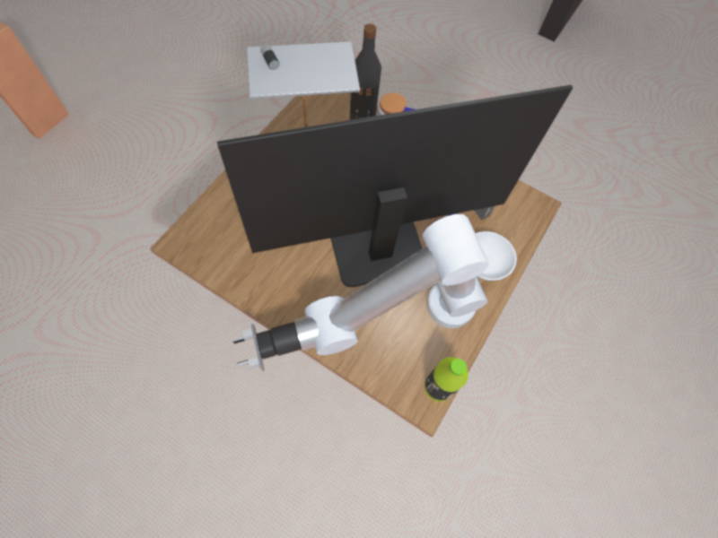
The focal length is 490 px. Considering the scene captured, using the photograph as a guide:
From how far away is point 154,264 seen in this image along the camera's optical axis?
6.082ft

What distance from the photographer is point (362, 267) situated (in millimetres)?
1214

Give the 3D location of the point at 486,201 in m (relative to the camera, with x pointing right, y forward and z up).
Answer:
(0.296, 1.143, 0.157)

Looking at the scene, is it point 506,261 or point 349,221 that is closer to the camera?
point 349,221

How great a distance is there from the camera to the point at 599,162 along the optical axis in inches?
85.25

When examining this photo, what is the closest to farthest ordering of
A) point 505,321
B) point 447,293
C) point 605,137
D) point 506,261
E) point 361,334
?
point 447,293 < point 361,334 < point 506,261 < point 505,321 < point 605,137

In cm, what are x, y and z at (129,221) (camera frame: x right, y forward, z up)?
(-89.3, 192.2, 18.4)

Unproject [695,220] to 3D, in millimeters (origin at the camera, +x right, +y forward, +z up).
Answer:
(1406, 2065, 205)

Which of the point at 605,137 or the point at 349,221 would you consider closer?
the point at 349,221

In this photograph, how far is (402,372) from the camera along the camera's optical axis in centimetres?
112.0

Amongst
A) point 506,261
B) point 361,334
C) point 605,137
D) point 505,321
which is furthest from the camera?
point 605,137

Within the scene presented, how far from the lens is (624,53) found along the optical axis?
2461 millimetres

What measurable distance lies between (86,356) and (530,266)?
1.656 meters

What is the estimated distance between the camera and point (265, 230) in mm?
1016

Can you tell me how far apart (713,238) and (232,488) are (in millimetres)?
2082

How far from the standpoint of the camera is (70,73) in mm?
2218

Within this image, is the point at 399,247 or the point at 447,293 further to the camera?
the point at 399,247

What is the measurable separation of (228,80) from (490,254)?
1.594m

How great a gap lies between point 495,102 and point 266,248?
0.557 metres

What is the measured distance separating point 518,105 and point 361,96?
551 mm

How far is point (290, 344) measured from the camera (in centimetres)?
99.1

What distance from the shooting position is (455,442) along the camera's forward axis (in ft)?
5.387

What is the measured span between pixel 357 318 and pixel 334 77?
1.756ft
